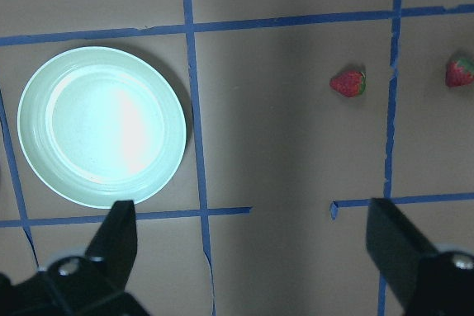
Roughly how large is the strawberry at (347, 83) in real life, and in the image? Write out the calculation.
Actual span ≈ 3.9 cm
Opposite edges: (329, 83), (365, 83)
Apparent span = 365 - 329 = 36 px
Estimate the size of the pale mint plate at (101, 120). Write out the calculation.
Actual span ≈ 19.5 cm
Opposite edges: (18, 127), (185, 127)
Apparent span = 185 - 18 = 167 px
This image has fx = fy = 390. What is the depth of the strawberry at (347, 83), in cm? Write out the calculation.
Depth = focal length · actual span / apparent span = 390 · 3.9 / 36 = 42.2 cm
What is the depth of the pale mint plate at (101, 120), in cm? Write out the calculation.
Depth = focal length · actual span / apparent span = 390 · 19.5 / 167 = 45.5 cm
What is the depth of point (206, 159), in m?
0.486
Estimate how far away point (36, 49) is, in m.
0.449
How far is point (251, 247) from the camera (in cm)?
51.9
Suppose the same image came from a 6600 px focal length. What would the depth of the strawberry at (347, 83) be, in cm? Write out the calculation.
Depth = focal length · actual span / apparent span = 6600 · 3.9 / 36 = 715.0 cm
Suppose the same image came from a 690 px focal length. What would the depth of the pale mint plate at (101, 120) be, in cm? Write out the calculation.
Depth = focal length · actual span / apparent span = 690 · 19.5 / 167 = 80.6 cm
